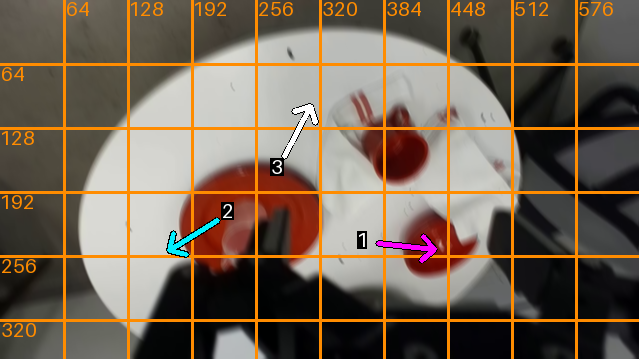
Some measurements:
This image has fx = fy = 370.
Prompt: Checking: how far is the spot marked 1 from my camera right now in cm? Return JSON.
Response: {"result_cm": 84.2}

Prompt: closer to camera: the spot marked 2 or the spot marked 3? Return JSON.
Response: {"result": "spot marked 3"}

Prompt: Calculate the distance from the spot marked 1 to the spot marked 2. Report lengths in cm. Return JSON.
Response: {"result_cm": 56.7}

